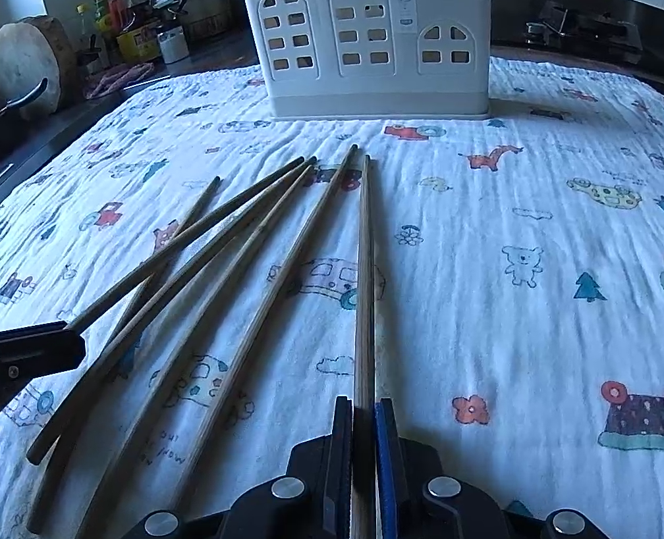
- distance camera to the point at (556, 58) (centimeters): 48.4
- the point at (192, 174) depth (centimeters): 28.8
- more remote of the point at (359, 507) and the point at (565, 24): point at (565, 24)
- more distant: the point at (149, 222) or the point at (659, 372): point at (149, 222)
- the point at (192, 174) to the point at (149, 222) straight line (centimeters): 5.7
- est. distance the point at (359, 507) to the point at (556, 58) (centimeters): 63.8
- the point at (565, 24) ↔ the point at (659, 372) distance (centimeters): 84.4
